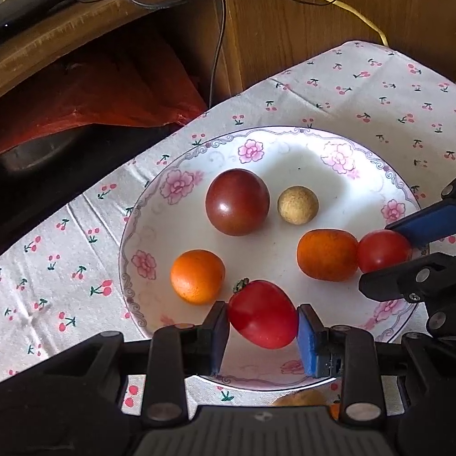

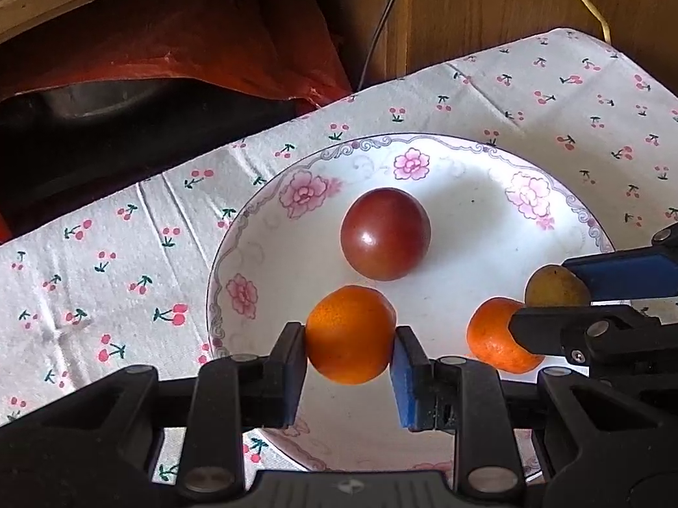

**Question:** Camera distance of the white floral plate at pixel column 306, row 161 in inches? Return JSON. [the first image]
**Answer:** {"answer_in": 9.7}

